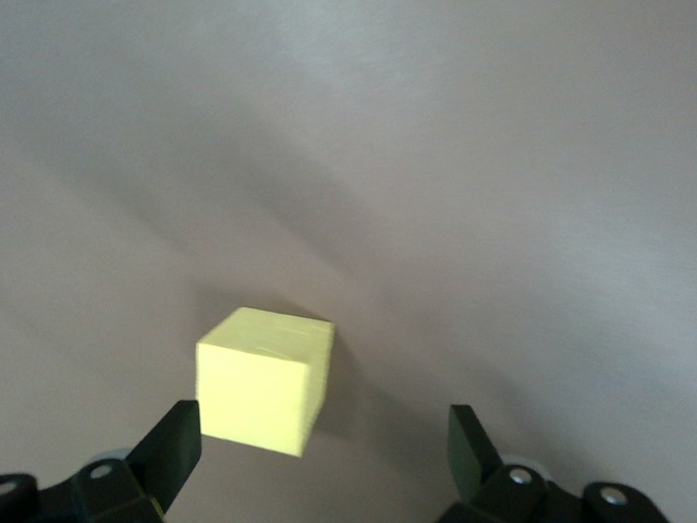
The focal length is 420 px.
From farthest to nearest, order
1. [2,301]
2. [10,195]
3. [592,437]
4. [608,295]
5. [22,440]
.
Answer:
[22,440]
[2,301]
[10,195]
[592,437]
[608,295]

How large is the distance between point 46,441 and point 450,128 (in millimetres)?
399

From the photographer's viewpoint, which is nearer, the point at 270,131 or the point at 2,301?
the point at 270,131

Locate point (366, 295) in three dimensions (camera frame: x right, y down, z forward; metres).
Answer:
(0.009, 0.019, 0.273)

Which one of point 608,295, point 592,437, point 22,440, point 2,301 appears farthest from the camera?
point 22,440

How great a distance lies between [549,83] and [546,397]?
0.623ft

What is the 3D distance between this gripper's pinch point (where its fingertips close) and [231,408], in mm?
95

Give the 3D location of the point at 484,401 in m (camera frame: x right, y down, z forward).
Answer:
(0.088, 0.090, 0.279)

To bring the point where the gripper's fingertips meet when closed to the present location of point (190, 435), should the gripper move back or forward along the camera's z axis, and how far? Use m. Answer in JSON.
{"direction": "back", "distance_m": 0.023}

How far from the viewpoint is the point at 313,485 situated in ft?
1.042

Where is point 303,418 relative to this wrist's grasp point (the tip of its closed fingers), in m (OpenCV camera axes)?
(-0.017, 0.024, 0.075)

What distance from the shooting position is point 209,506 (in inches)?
13.35

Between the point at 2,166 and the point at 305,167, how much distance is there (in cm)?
21.6

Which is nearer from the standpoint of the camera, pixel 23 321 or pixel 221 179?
pixel 221 179

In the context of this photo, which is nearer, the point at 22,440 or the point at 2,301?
the point at 2,301

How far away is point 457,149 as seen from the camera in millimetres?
242

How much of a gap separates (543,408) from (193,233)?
0.846ft

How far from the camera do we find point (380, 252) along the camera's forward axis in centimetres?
26.4

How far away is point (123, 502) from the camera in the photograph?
0.291 ft

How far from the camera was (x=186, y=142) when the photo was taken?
26.6 cm

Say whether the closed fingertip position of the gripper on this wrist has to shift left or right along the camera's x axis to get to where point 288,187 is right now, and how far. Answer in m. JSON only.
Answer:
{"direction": "left", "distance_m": 0.030}

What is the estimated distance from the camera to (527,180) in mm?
240

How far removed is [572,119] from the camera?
0.229m

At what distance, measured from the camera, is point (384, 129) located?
0.246 meters

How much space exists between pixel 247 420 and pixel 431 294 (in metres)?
0.132

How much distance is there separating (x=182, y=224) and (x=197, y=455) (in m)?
0.172

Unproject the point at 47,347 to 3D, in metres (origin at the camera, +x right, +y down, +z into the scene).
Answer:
(-0.236, 0.063, 0.324)
